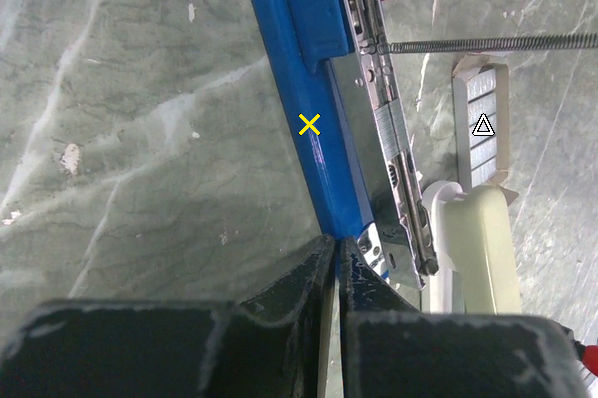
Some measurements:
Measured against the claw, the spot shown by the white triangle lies right.
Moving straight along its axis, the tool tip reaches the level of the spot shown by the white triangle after 89 millimetres.
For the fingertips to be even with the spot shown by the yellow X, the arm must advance 22 millimetres.
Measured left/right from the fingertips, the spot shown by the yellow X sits 9 millimetres left.
